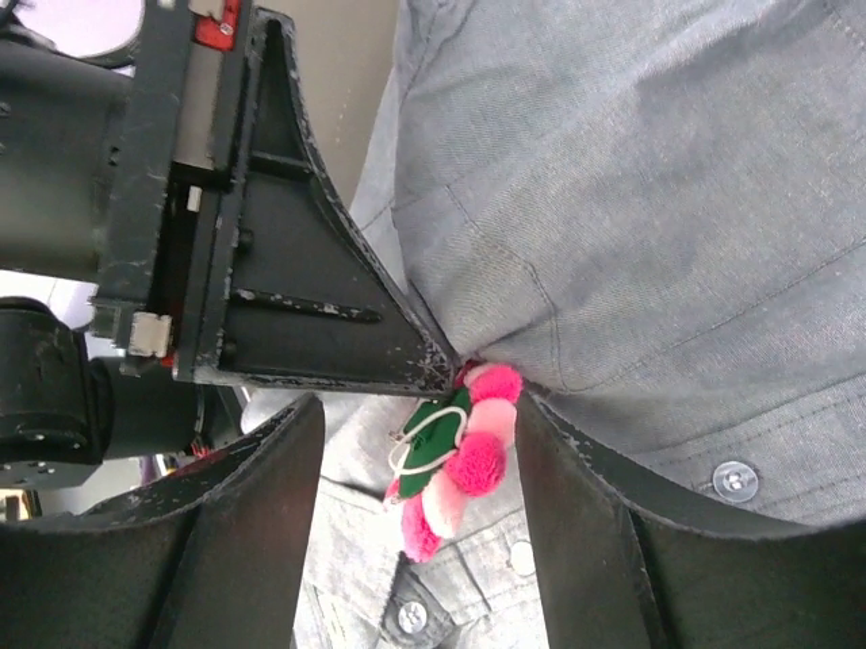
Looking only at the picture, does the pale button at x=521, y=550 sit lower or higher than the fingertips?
lower

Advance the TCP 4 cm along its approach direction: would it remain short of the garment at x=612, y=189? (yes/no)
yes

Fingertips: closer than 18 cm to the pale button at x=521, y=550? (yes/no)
yes

